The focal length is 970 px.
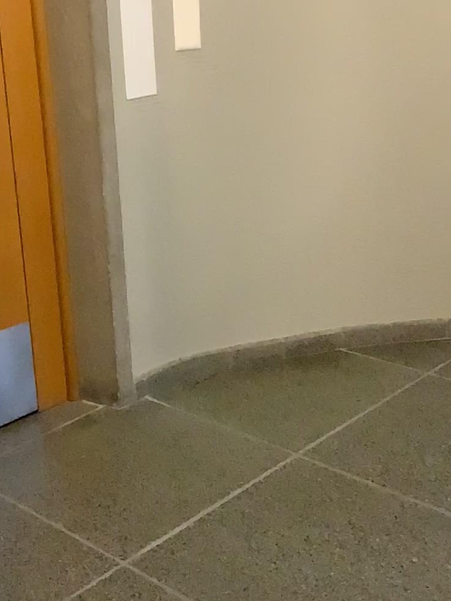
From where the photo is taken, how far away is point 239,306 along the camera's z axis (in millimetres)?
3386

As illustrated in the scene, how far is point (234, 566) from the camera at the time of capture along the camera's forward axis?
2298mm

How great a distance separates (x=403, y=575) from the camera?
2.25 meters

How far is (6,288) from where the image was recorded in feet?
9.72

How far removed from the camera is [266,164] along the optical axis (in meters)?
3.26

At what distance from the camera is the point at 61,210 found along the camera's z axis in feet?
9.58

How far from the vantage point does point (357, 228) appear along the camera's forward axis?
3.45 m

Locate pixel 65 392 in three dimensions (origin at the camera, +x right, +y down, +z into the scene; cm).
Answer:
(-51, 30, 310)

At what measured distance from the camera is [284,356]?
344 cm

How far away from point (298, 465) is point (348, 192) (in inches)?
42.6

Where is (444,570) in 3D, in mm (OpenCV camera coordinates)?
(494, 613, 2269)

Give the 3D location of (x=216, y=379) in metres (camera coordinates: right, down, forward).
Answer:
(-0.03, 0.27, 3.29)

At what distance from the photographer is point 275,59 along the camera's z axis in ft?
10.4

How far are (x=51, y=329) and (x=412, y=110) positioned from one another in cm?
143
